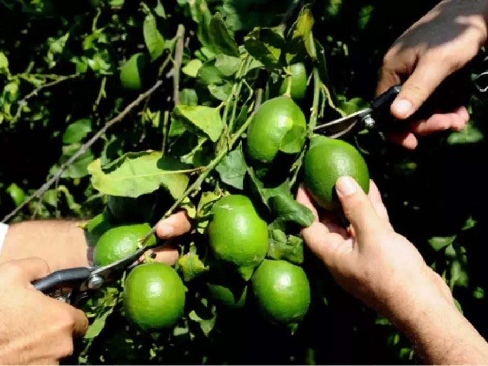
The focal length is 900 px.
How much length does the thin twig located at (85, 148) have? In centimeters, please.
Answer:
I make the thin twig located at (85, 148) about 24.9 cm.
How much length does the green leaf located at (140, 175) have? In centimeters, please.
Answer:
I make the green leaf located at (140, 175) about 8.6 cm.
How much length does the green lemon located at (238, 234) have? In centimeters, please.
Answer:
I make the green lemon located at (238, 234) about 7.6 cm.
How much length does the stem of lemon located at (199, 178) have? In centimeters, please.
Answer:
I make the stem of lemon located at (199, 178) about 15.2 cm.
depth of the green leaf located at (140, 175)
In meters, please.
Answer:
The camera is 0.832 m from the green leaf located at (140, 175).
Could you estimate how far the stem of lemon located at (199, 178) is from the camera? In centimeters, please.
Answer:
81.3 cm from the camera.
